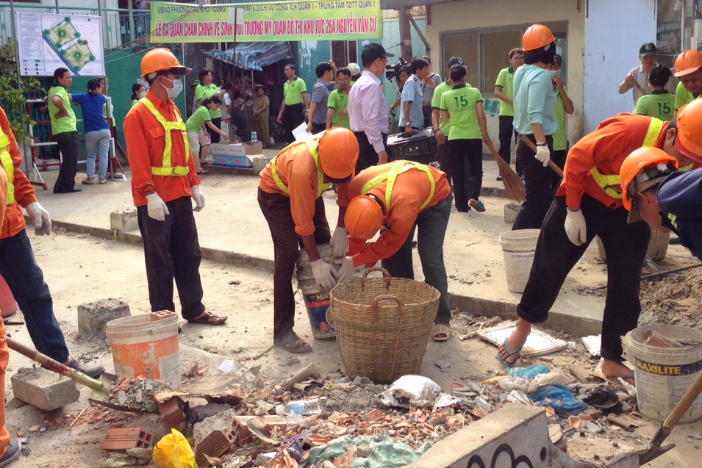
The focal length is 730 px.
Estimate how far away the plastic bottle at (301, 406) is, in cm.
371.9
